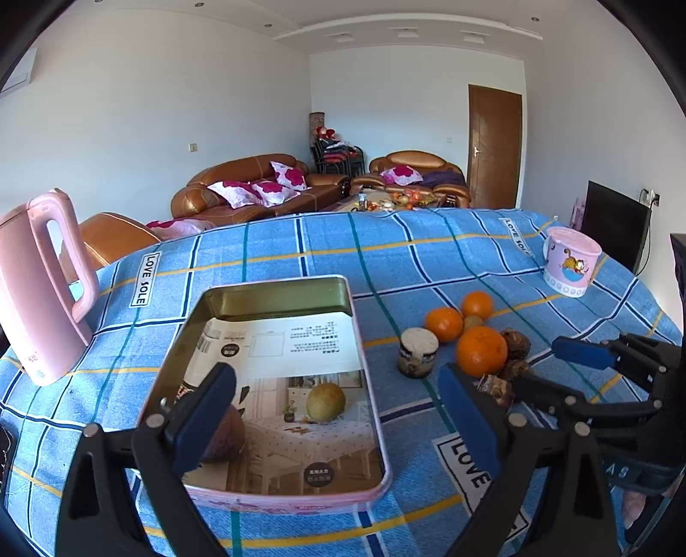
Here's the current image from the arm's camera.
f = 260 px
Guess how far point (548,340) is from the lens. Report lengths in metres. Return JSON.
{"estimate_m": 0.21}
Guess how far point (296,190) is from the lens. Report lengths in metres. Return JSON.
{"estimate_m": 2.67}
distance camera point (217,134)
Report lengths in metres. Return JSON.
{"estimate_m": 2.27}
1.1 meters — is point (166,196) closer than that to the camera? Return JSON.
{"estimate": false}
Need the farther of point (338,70) and point (531,279) from the camera. Return JSON.
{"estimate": "point (338,70)"}
Give an estimate of the distance between point (217,134) and point (296,190). Report lengths in metres. Return JSON.
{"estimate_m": 1.14}
From this vantage point, how far off is point (294,483)? Report lengths in metres. Return JSON.
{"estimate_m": 0.13}
So how far is point (294,483) from point (166,196)? Report lengths in metres. Return JSON.
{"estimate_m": 2.61}
